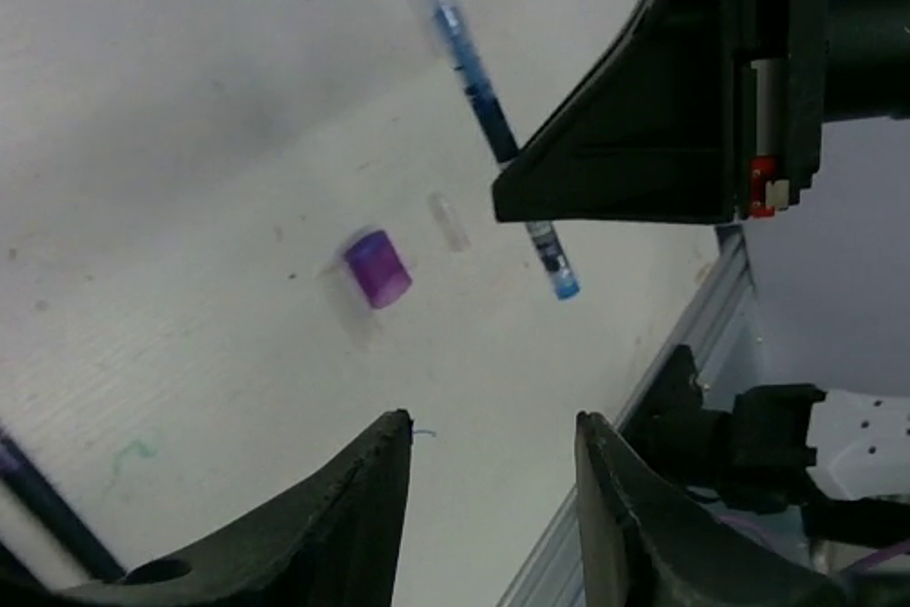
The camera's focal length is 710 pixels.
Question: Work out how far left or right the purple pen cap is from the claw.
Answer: My estimate is 2.9 inches left.

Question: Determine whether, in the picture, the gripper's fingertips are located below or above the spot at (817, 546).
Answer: In the picture, the gripper's fingertips are above the spot at (817, 546).

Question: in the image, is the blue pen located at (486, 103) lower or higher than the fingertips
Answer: In the image, the blue pen located at (486, 103) appears higher than the fingertips.

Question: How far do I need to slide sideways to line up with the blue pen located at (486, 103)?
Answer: It's 0.3 inches left.

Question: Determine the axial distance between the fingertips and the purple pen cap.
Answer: Around 6.4 inches to go.

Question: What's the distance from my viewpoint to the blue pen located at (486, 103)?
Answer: Depth: 9.2 inches.

